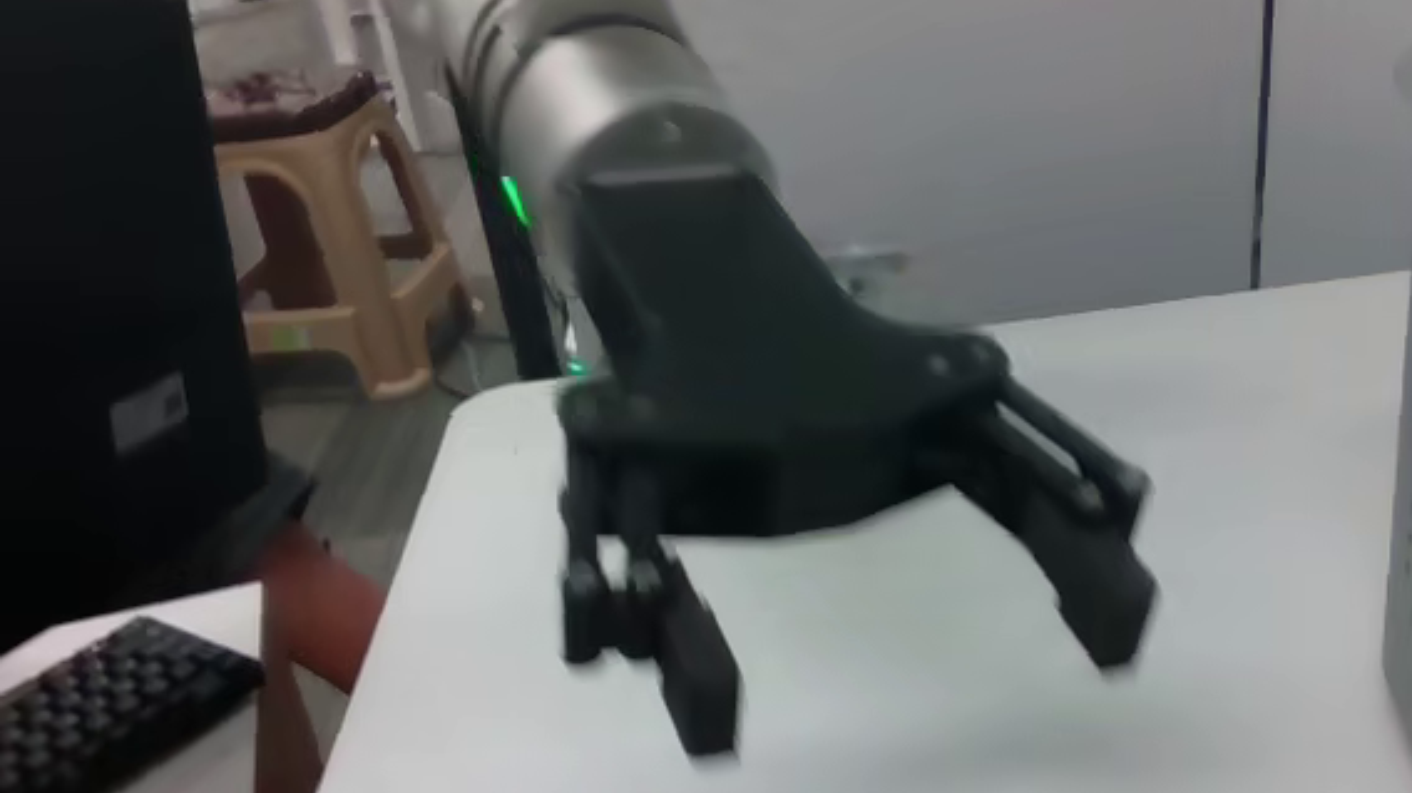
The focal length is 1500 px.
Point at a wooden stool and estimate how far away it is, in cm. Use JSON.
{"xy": [294, 137], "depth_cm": 222.4}
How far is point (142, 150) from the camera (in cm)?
78.4
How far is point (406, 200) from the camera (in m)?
2.484
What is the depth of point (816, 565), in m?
0.570
